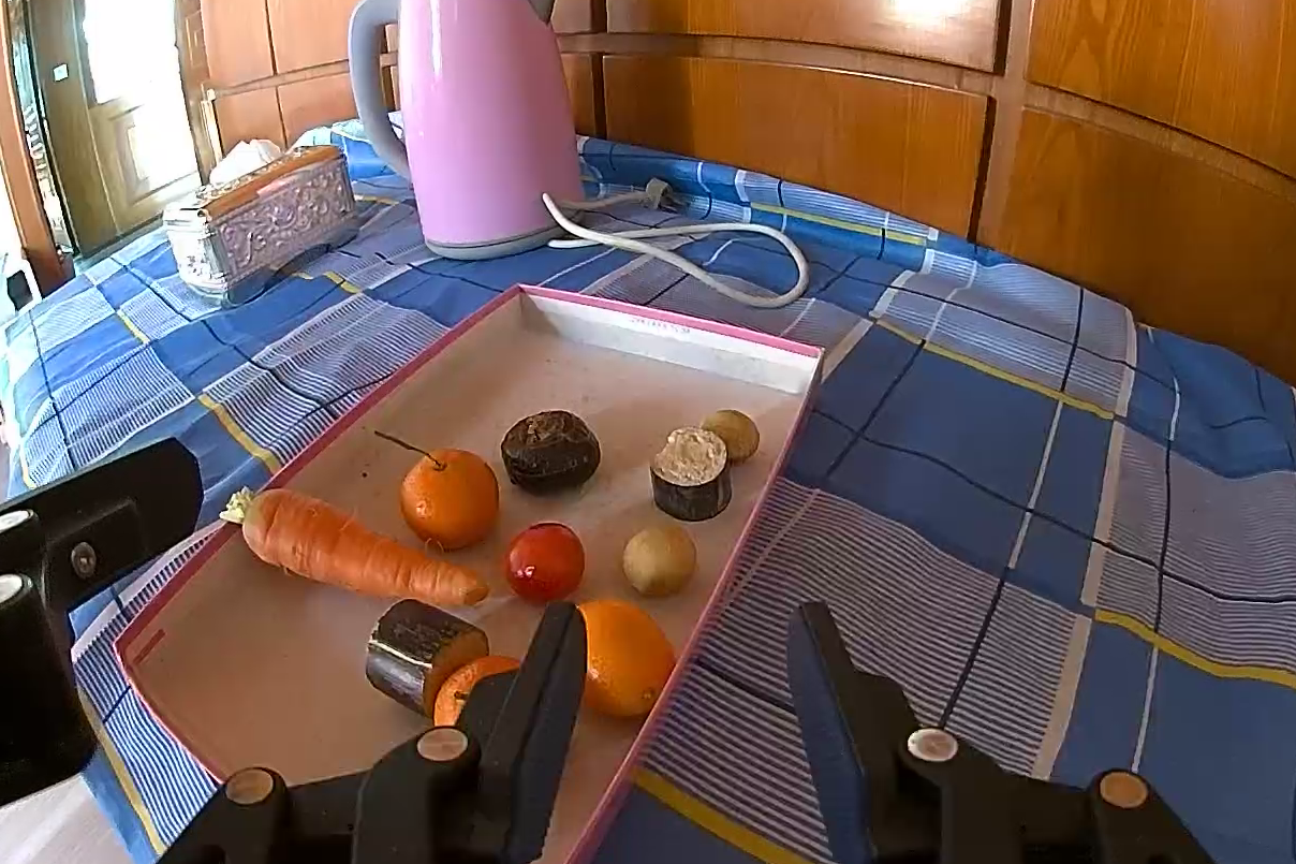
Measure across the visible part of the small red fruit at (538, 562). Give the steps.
Physical size ~ 2.9 cm
Endpoints: (504, 562), (585, 562)
Size in the image = 585 - 504 = 81 px
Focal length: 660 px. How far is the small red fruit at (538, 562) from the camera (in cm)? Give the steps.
Depth = focal length * physical size / size in the image = 660 * 2.9 / 81 = 23.6 cm
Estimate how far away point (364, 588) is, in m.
0.224
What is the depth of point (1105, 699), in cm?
20.4
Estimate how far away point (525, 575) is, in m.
0.226
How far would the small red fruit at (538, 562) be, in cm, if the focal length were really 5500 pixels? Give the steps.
Depth = focal length * physical size / size in the image = 5500 * 2.9 / 81 = 196.9 cm
